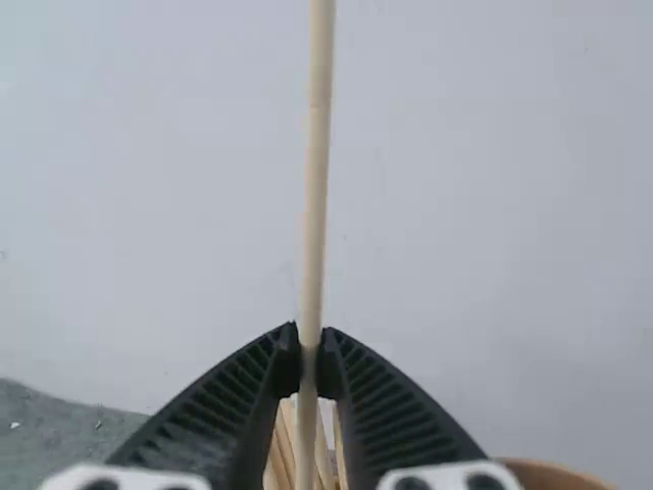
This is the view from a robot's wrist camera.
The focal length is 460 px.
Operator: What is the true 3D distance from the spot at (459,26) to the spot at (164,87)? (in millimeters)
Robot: 211 mm
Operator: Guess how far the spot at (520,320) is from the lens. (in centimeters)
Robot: 32.2 cm
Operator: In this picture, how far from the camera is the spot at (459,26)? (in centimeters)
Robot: 26.2 cm
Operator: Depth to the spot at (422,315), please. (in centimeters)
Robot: 34.7 cm
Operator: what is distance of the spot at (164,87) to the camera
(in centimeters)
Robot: 34.0 cm
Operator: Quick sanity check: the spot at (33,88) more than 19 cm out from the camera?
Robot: Yes
